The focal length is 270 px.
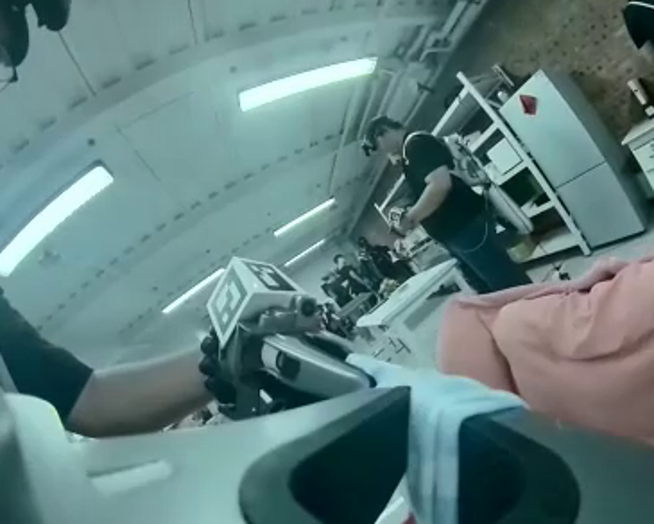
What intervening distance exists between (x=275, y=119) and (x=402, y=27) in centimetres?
157.9

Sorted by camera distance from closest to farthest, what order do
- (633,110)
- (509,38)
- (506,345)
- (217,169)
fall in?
(506,345) → (633,110) → (509,38) → (217,169)

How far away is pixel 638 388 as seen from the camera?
0.14 m

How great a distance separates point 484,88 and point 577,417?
2.71 metres

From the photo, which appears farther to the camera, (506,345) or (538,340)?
(506,345)

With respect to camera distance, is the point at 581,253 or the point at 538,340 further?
the point at 581,253

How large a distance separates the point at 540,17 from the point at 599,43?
0.58m

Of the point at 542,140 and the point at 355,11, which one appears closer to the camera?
the point at 542,140

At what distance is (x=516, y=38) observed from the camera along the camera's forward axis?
158.7 cm

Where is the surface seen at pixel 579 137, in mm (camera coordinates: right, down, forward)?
(1686, -912, 1212)

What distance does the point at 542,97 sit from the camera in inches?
52.11

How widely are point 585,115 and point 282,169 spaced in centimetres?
329.7

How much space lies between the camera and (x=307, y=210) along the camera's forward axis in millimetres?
4714

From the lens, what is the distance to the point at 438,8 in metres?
1.91

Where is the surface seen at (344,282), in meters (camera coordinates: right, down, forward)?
(0.251, 0.299, 3.977)

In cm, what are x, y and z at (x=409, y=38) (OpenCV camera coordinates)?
(68.4, -236.7, 226.3)

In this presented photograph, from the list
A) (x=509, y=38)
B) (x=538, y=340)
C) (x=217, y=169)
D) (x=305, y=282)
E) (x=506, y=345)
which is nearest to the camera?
(x=538, y=340)

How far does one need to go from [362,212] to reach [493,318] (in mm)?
4664

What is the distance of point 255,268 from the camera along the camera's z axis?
0.30 meters

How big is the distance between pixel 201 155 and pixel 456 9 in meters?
2.70

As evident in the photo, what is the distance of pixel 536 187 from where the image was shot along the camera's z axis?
6.276 ft

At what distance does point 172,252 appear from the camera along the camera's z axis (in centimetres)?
367.8

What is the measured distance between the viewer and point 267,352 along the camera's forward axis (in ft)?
0.79
